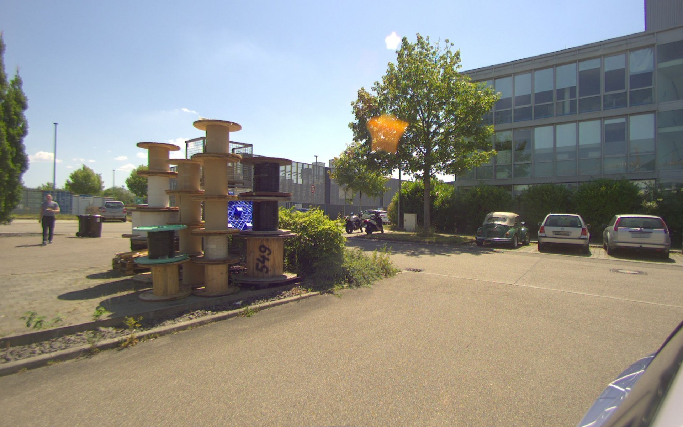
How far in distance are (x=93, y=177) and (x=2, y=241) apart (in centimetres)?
7222

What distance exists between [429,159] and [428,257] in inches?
263

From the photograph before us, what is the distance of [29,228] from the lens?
19.4 m

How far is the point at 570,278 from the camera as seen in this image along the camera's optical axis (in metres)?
8.29

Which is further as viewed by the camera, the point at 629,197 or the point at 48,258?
the point at 629,197

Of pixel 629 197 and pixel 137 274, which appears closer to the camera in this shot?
pixel 137 274

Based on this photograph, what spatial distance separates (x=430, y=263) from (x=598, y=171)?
678 inches

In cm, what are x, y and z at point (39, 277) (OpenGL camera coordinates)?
(-584, -129, -693)

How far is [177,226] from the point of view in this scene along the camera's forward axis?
18.6 ft

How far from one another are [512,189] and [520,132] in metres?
3.79

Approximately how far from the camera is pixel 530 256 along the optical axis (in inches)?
467

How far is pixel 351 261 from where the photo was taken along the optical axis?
299 inches

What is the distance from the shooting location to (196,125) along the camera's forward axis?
6040 millimetres

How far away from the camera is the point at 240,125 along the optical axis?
20.3 ft

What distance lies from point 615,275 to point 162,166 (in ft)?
35.2

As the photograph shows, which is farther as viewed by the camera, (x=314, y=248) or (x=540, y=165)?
(x=540, y=165)

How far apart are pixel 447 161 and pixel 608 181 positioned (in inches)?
307

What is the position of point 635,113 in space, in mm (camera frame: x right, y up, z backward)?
(16915, 5215, -20029)

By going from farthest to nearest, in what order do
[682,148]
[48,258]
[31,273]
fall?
1. [682,148]
2. [48,258]
3. [31,273]

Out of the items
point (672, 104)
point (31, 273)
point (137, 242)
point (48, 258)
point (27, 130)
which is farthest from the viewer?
point (672, 104)

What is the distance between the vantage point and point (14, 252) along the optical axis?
1045 centimetres

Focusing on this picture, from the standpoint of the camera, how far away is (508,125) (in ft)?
77.3

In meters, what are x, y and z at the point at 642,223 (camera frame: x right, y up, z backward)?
(10.97, -0.50, -12.66)
